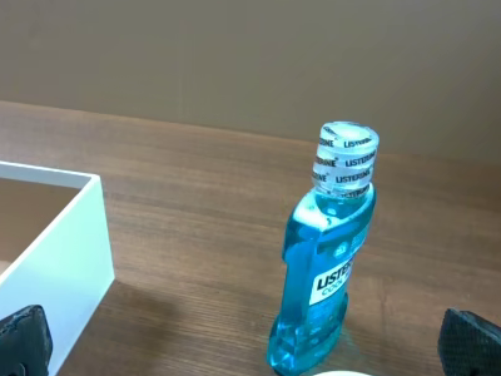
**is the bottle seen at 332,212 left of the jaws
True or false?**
False.

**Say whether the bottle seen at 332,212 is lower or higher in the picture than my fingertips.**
Higher.

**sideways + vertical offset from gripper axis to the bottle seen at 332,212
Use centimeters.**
4.1 centimeters right and 3.7 centimeters down.

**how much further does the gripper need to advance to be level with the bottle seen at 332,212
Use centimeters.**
12.1 centimeters.

